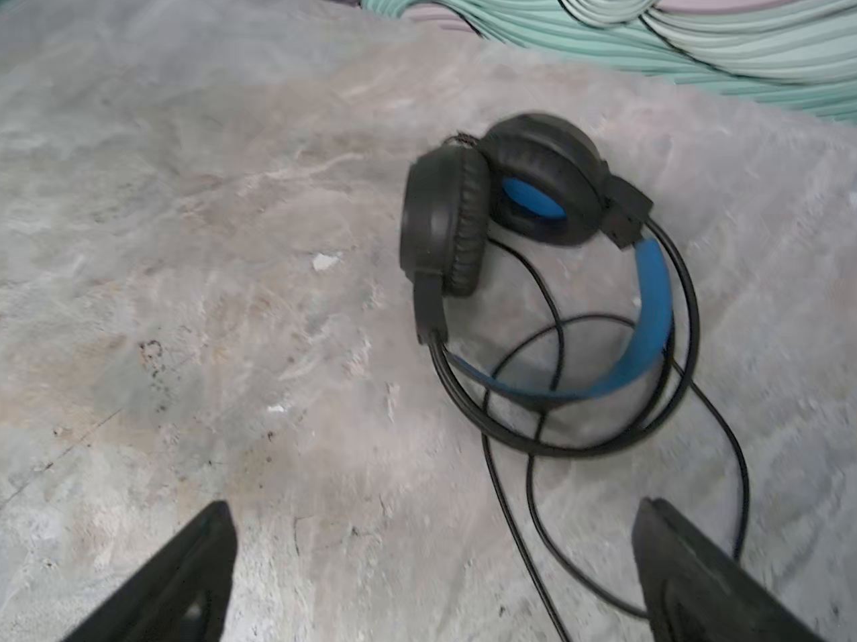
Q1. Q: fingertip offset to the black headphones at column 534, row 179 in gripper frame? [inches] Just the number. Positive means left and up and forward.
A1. -2.8, 0.0, 9.1

